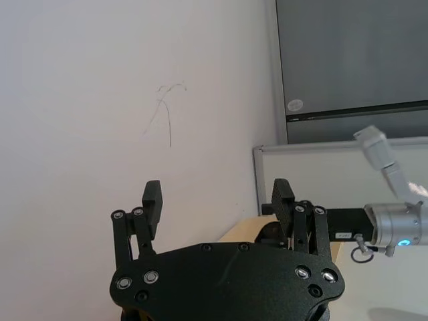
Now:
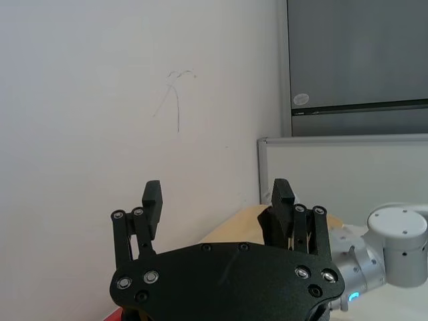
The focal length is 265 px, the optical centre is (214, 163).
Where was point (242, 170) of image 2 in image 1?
[239, 180]
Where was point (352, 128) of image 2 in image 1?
[348, 132]
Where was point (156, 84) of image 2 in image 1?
[145, 100]
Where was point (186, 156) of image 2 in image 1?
[180, 171]
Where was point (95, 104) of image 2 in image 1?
[81, 125]
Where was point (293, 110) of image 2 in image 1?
[287, 116]
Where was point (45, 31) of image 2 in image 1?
[24, 53]
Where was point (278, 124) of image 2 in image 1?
[273, 131]
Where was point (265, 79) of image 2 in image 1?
[258, 87]
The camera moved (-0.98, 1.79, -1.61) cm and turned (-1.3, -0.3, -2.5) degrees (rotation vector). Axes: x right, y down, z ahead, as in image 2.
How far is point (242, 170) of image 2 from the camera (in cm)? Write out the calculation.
Match in image 1: (239, 180)
Lens distortion: small
Corrected for the turn = (239, 180) rotated by (1.3, 0.3, 2.5) degrees = (240, 175)
Parallax in y = 175 - 170 = 5 px, too small to triangulate
Depth by eye ≈ 90.2 cm
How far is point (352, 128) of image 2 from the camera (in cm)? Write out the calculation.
Match in image 1: (348, 132)
Lens distortion: small
Corrected for the turn = (348, 132) rotated by (1.3, 0.3, 2.5) degrees = (351, 132)
Parallax in y = 132 - 128 = 4 px, too small to triangulate
Depth by eye ≈ 104.0 cm
